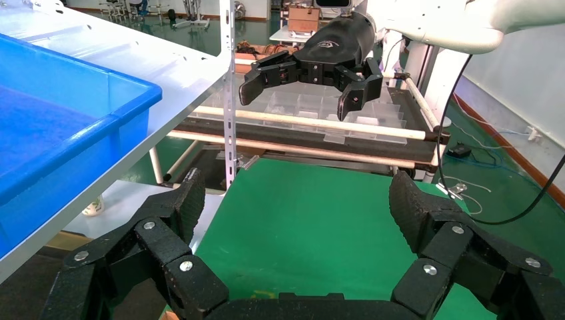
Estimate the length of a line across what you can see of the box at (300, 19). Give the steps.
True span ≈ 34.1 cm
Endpoints: (288, 19), (318, 20)
Apparent span = √((318 − 288)² + (20 − 19)²) = 30 px
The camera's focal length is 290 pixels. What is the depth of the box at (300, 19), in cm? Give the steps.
Distance from the camera = focal length × true span / apparent span = 290 × 34.1 / 30 = 329.6 cm
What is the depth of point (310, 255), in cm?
56.2
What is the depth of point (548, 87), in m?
2.259
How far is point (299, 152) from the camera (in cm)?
101.3
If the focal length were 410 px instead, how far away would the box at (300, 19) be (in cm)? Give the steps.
Distance from the camera = focal length × true span / apparent span = 410 × 34.1 / 30 = 466.0 cm
